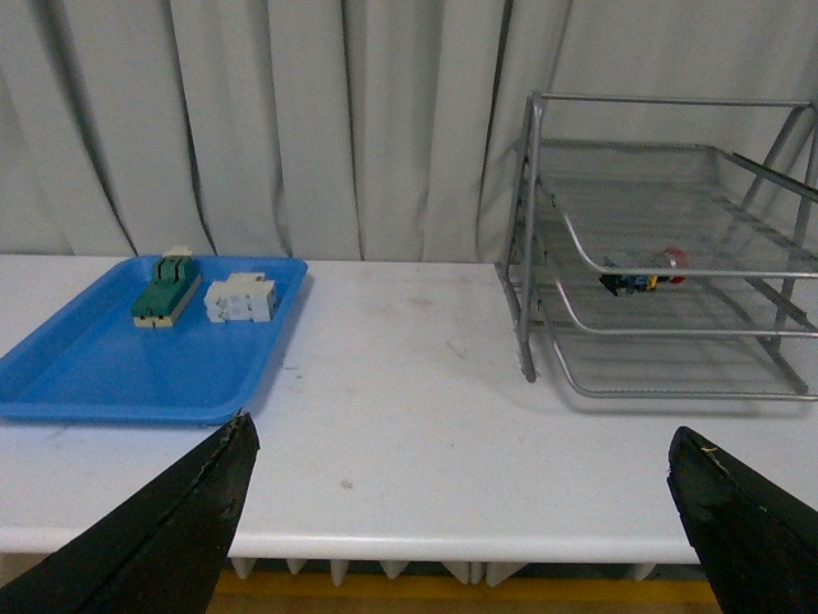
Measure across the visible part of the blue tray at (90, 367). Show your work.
Actual span ≈ 26.0 cm
Edge pixels: (27, 338), (275, 341)
Apparent span = √((275 - 27)² + (341 - 338)²) = 248 px
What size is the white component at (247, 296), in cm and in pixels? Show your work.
Actual span ≈ 8.0 cm
Edge pixels: (204, 298), (273, 296)
Apparent span = √((273 - 204)² + (298 - 296)²) = 69 px
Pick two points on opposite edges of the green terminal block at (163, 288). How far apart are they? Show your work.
Actual span ≈ 5.4 cm
Edge pixels: (150, 281), (188, 302)
Apparent span = √((188 - 150)² + (302 - 281)²) = 43 px
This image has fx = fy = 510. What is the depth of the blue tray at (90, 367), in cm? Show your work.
Distance = focal length · actual span / apparent span = 510 · 26.0 / 248 = 53.5 cm
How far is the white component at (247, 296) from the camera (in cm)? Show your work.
Distance = focal length · actual span / apparent span = 510 · 8.0 / 69 = 59.1 cm
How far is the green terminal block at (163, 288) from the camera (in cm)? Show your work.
Distance = focal length · actual span / apparent span = 510 · 5.4 / 43 = 64.0 cm
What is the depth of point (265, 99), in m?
0.62
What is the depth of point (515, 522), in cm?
38.4
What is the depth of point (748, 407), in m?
0.50
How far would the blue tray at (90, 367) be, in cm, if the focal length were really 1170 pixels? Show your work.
Distance = focal length · actual span / apparent span = 1170 · 26.0 / 248 = 122.7 cm
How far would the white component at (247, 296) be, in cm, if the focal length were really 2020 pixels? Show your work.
Distance = focal length · actual span / apparent span = 2020 · 8.0 / 69 = 234.2 cm
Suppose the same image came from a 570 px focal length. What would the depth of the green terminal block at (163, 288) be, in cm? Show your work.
Distance = focal length · actual span / apparent span = 570 · 5.4 / 43 = 71.6 cm
